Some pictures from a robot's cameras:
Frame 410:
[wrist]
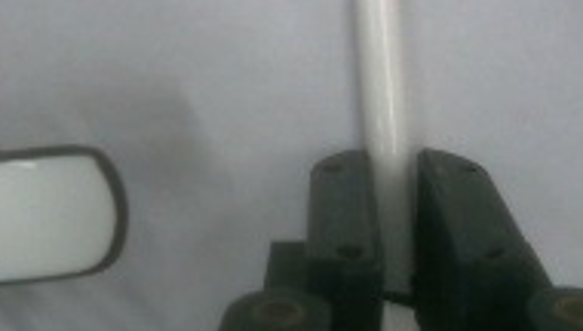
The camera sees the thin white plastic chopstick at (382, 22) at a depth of 10.4 centimetres.
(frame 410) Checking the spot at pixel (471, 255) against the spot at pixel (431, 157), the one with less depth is the spot at pixel (471, 255).
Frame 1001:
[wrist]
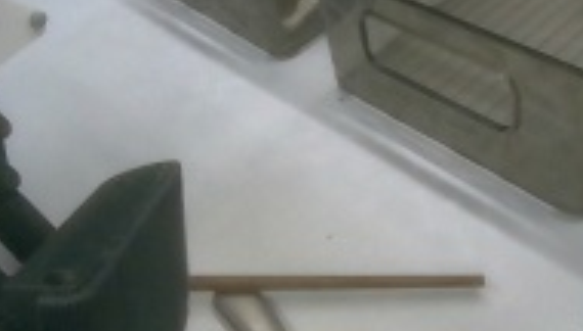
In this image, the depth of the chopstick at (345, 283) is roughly 26.4 centimetres.
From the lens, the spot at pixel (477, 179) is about 28.9 centimetres away.
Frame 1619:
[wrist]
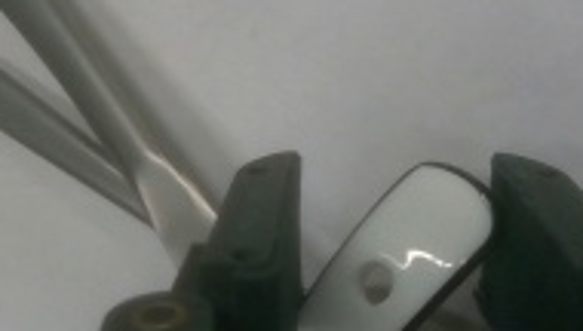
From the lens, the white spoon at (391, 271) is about 8.9 centimetres away.
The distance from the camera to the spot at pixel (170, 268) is 13.7 centimetres.
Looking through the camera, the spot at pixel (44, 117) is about 15.2 centimetres away.
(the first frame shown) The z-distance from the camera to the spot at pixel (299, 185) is 10.9 centimetres.
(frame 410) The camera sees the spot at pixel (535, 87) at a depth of 10.6 centimetres.
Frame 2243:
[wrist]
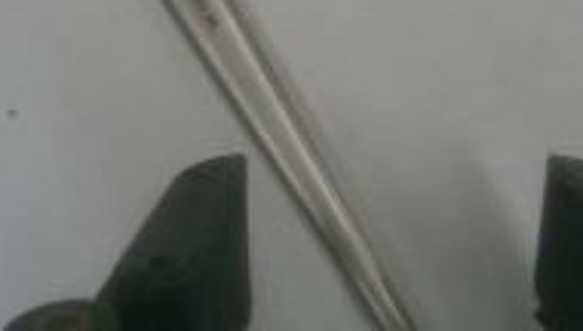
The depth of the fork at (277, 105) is 12.9 centimetres.
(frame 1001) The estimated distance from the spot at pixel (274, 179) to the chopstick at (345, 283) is 7.3 centimetres.
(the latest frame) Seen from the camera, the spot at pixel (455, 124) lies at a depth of 12.6 centimetres.
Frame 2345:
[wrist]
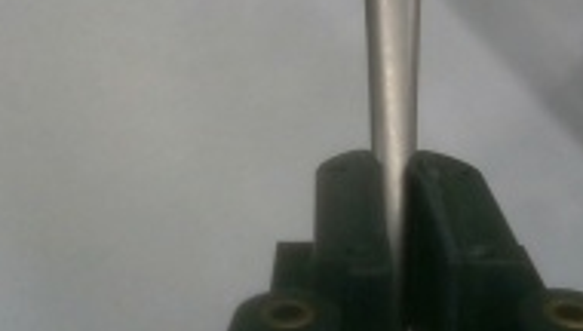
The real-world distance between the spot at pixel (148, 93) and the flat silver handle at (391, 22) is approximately 14.9 centimetres.
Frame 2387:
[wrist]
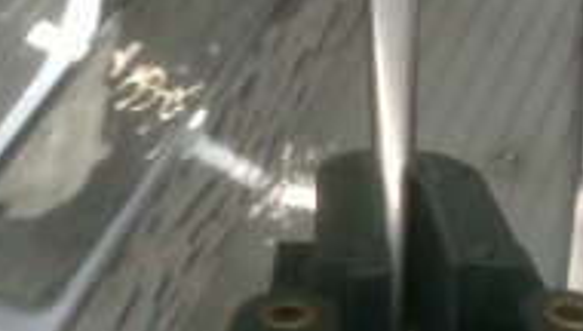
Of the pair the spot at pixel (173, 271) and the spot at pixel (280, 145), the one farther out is the spot at pixel (280, 145).
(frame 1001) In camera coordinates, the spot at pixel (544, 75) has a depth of 22.6 centimetres.
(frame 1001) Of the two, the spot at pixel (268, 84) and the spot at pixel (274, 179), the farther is the spot at pixel (268, 84).
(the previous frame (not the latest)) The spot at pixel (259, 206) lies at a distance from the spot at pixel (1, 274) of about 8.3 centimetres.
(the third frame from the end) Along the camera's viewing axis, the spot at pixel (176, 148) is 13.5 centimetres out.
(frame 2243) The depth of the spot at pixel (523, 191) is 12.3 centimetres.
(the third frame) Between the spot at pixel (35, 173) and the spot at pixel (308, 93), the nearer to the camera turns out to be the spot at pixel (308, 93).
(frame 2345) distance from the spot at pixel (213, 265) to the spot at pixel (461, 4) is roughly 11.6 centimetres
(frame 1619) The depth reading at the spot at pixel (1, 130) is 15.9 centimetres.
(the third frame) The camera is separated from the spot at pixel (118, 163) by 14.2 centimetres.
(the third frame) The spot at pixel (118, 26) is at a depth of 15.0 centimetres.
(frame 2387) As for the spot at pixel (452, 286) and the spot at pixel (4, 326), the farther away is the spot at pixel (4, 326).
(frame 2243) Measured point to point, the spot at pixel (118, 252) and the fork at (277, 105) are 4.3 centimetres apart.
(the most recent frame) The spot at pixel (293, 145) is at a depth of 24.7 centimetres.
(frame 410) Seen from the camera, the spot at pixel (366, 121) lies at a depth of 10.7 centimetres.
